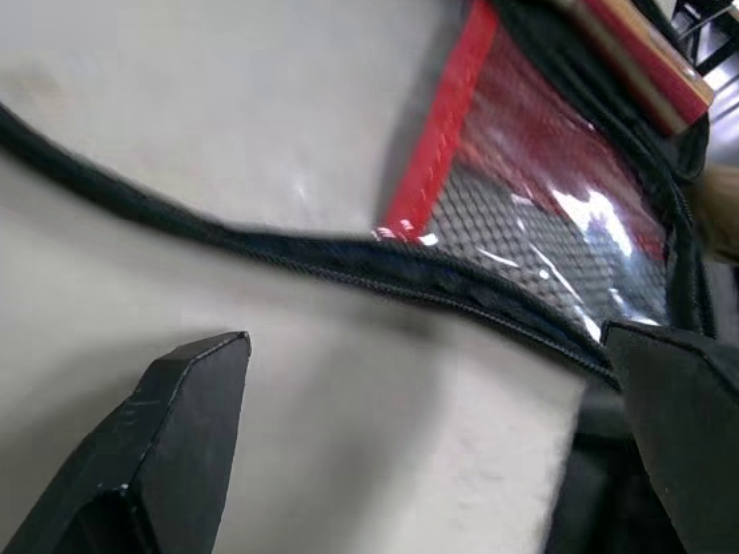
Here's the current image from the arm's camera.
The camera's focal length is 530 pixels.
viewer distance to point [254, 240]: 11.5 centimetres.
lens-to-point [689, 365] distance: 7.6 centimetres.
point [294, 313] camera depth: 11.7 centimetres.
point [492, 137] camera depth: 17.2 centimetres.
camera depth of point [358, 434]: 11.5 centimetres.
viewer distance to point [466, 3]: 20.4 centimetres.
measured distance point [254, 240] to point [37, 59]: 5.8 centimetres.
